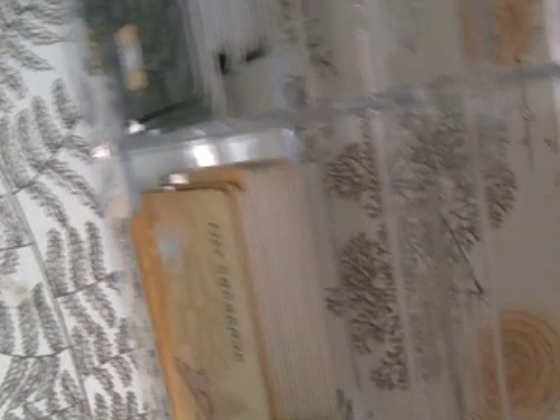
Question: What depth does the camera see the point at (512, 288) at?
Answer: 7.0 inches

Question: Which is the far one, the point at (117, 290) or the point at (273, 318)?
Answer: The point at (117, 290)

Question: Does the point at (227, 168) sit beyond the 5 inches mark from the camera? Return a boolean.
Answer: False

Question: Determine the distance from the point at (557, 330) to the point at (316, 162).
Answer: 3.8 inches

Question: Less than 10 inches between the lens and the point at (557, 330)? Return a boolean.
Answer: True

